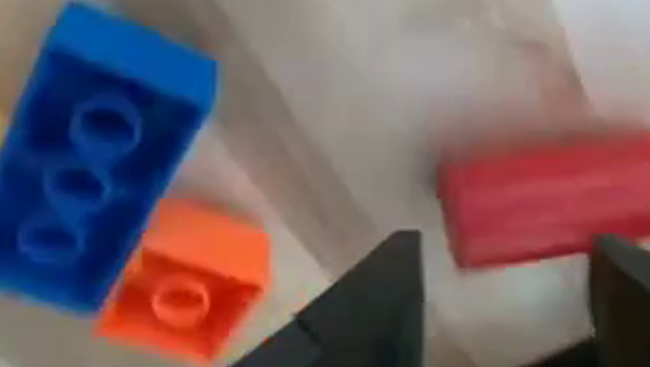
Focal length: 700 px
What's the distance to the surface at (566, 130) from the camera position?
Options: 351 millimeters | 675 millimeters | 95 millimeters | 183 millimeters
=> 183 millimeters
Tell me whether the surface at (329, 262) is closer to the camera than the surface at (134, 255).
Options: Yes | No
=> No
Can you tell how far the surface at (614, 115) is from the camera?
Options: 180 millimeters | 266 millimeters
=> 180 millimeters
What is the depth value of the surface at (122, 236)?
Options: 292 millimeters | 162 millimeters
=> 162 millimeters
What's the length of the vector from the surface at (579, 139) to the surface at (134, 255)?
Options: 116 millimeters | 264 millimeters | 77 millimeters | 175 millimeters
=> 116 millimeters
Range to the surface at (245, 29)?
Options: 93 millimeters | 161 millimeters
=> 161 millimeters
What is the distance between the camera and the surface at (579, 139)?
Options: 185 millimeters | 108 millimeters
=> 185 millimeters
